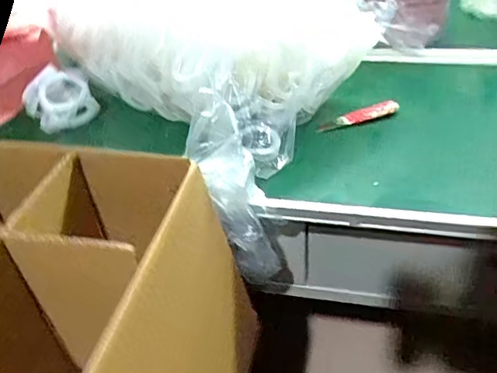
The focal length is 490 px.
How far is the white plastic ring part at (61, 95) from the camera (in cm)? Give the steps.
Opposite edges: (47, 65), (80, 126)
Physical size ≈ 9.0 cm
Size in the image = sqrt((80 - 47)^2 + (126 - 65)^2) = 69 px
Distance = focal length * physical size / size in the image = 490 * 9.0 / 69 = 63.9 cm
